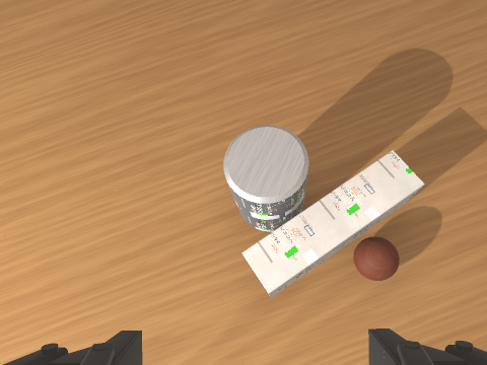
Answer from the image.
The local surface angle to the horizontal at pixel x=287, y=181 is 1°.
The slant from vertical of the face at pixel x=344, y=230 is 89°.
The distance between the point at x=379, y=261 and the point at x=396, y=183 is 3.0 inches.
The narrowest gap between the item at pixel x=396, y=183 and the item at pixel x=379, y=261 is 0.3 inches.
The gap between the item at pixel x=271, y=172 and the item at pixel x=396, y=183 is 0.2 inches.
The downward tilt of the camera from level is 68°.
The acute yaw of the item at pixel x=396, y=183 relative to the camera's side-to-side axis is 33°.
